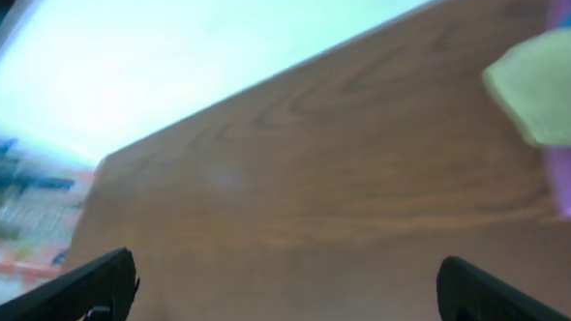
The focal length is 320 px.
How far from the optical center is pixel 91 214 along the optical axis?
939 millimetres

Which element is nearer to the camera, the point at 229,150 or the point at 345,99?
the point at 345,99

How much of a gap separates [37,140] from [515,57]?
3.991 ft

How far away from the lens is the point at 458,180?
338mm

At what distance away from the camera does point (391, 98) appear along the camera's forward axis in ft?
1.426

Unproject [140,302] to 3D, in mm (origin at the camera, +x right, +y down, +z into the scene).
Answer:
(-282, 277, 606)

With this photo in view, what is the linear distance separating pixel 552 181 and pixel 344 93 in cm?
28.7

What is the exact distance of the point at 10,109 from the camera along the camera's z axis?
0.861 meters

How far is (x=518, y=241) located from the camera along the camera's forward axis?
0.285m

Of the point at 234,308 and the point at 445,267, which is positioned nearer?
the point at 445,267

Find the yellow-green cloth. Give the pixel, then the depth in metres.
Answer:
(550, 87), 0.312 metres

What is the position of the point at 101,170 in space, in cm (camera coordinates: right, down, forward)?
(-61.1, 3.4, 103.5)

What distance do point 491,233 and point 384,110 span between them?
20.3 cm

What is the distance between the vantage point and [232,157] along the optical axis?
608 mm

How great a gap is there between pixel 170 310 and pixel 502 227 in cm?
51.5

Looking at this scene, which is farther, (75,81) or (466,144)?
(75,81)

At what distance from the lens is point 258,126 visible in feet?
1.953

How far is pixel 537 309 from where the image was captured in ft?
0.203
